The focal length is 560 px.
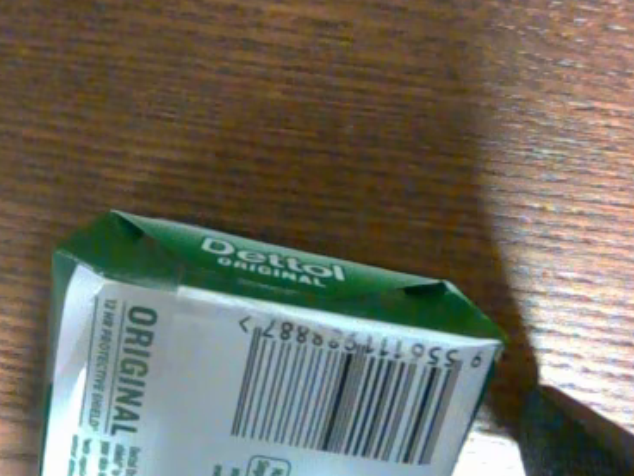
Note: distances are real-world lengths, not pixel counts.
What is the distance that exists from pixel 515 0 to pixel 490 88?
0.01 metres

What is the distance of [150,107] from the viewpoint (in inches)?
3.27

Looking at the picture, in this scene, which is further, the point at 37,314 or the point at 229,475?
the point at 37,314

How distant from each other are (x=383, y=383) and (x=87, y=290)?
0.04 meters

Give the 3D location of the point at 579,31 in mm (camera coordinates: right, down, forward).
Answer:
(39, -31, 88)

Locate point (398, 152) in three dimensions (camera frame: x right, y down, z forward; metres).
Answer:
(0.012, -0.013, 0.089)

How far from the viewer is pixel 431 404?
72mm

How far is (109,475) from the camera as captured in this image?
0.07 meters

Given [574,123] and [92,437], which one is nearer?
[92,437]

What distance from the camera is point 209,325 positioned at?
0.212 feet

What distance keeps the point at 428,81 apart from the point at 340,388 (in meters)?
0.05

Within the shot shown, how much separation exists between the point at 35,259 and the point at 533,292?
8.4 cm

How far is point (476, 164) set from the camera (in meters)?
0.09

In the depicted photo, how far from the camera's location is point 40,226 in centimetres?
8.7

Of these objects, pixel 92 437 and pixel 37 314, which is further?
pixel 37 314

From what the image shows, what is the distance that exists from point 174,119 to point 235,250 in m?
0.02

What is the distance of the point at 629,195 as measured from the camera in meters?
0.10

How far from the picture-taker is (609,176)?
0.09m

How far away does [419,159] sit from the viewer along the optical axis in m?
0.09

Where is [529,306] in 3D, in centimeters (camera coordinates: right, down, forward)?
(3.5, 1.1, 10.0)

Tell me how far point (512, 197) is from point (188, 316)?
57 millimetres
